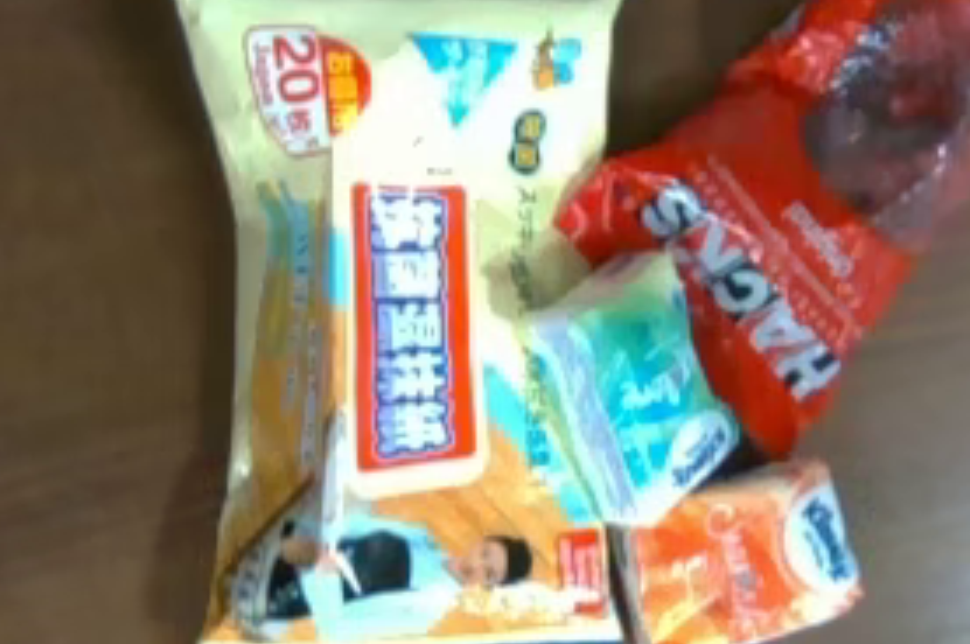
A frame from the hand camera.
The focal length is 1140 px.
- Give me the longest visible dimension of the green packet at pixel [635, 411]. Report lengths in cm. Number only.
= 7.3
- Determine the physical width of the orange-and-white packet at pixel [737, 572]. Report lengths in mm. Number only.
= 75
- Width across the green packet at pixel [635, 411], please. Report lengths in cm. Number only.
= 4.7
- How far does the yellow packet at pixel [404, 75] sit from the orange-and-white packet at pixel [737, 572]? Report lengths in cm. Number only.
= 18.7
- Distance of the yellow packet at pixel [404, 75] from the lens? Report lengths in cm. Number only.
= 31.9
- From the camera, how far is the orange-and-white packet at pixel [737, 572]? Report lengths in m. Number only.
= 0.373
